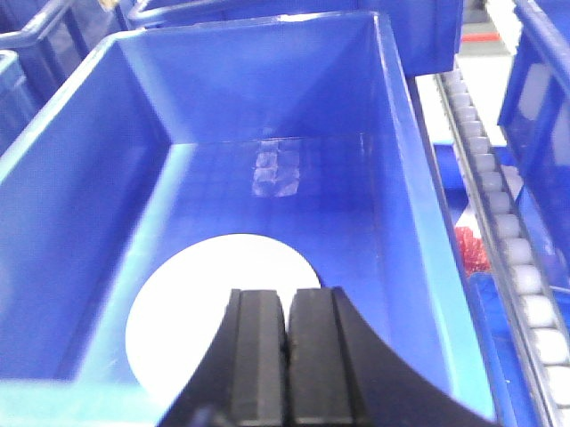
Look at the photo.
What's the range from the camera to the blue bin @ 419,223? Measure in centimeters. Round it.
28 centimeters.
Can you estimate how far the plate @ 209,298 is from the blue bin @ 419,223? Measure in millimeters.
222 millimeters.
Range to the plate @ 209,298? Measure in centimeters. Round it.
42 centimeters.
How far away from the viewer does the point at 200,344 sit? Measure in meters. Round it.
0.38 meters.
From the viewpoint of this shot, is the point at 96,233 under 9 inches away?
No.
